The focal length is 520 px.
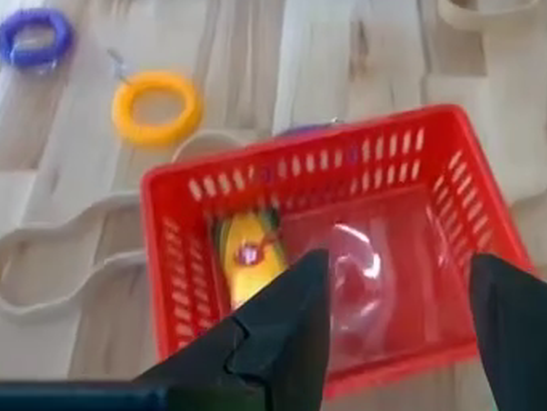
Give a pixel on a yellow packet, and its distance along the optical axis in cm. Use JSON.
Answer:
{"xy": [249, 256], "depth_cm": 24.6}

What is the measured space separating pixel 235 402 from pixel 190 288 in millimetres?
198

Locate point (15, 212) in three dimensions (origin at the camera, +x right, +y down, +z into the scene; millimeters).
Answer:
(-140, 4, 308)

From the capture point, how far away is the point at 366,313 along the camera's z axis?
256 mm

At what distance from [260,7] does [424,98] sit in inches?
5.17

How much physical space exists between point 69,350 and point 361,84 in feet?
0.71

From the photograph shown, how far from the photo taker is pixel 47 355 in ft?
0.89

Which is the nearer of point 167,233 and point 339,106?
point 167,233

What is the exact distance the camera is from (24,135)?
13.01 inches

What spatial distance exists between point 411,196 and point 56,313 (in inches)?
7.59

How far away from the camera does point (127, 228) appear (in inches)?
11.65

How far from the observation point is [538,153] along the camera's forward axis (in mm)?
283

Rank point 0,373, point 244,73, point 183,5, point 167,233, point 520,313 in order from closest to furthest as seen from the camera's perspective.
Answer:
point 520,313, point 167,233, point 0,373, point 244,73, point 183,5

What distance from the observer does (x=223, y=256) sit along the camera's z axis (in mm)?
254

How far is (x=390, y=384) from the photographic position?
242 mm

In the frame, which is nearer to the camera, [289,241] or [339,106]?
[289,241]

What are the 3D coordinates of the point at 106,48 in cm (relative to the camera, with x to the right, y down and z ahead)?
(-10.6, -10.2, 35.3)

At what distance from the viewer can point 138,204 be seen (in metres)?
0.30
